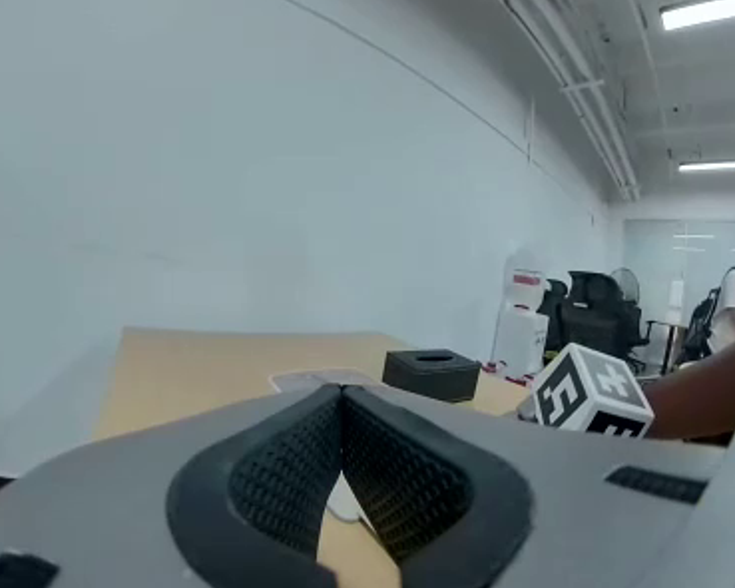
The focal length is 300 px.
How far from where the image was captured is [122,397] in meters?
0.430

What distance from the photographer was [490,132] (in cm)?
181.2

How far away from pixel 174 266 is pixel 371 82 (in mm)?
1153

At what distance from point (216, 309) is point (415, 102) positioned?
4.468 feet

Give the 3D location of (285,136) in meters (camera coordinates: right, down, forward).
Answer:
(-0.302, -0.581, 0.987)

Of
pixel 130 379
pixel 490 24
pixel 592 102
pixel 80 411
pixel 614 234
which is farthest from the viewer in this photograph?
pixel 614 234

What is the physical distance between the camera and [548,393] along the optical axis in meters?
0.231

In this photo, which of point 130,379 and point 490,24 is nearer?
point 130,379

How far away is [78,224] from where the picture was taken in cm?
64.0

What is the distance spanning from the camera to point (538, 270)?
2000mm

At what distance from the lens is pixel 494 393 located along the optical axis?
2.580 ft

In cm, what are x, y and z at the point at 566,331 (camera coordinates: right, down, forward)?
(109.0, 23.8, 153.5)

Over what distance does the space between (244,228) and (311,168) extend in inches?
14.12

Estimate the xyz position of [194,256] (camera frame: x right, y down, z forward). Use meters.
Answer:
(-0.563, -0.109, 0.881)

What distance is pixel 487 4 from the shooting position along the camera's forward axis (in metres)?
1.667

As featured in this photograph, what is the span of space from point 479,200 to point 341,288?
1.128 metres

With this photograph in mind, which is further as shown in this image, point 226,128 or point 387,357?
point 226,128

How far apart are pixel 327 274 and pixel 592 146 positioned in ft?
14.912

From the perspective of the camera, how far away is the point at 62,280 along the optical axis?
0.642m

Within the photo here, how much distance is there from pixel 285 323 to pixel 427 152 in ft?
3.645

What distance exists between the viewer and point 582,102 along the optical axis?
6.550ft

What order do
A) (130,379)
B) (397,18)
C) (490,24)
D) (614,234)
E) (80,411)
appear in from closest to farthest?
(130,379)
(80,411)
(397,18)
(490,24)
(614,234)

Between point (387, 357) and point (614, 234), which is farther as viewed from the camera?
point (614, 234)
